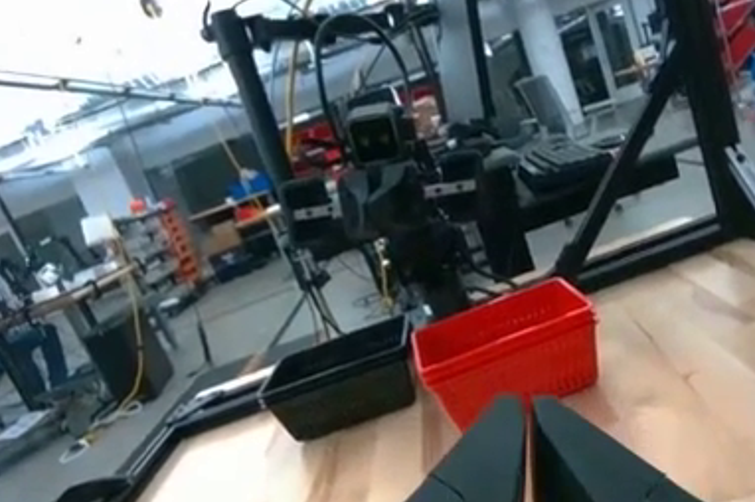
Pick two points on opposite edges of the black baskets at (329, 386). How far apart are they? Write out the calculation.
Physical size ~ 14.5 cm
Edges: (269, 409), (410, 357)
Size in pixels = sqrt((410 - 269)**2 + (409 - 357)**2) = 150 px
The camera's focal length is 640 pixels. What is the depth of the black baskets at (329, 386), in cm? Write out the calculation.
Distance = focal length * physical size / size in pixels = 640 * 14.5 / 150 = 61.9 cm
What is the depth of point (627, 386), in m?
0.507
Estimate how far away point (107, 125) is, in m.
4.737
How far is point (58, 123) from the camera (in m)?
4.626
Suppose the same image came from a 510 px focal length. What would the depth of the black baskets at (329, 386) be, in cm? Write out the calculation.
Distance = focal length * physical size / size in pixels = 510 * 14.5 / 150 = 49.3 cm
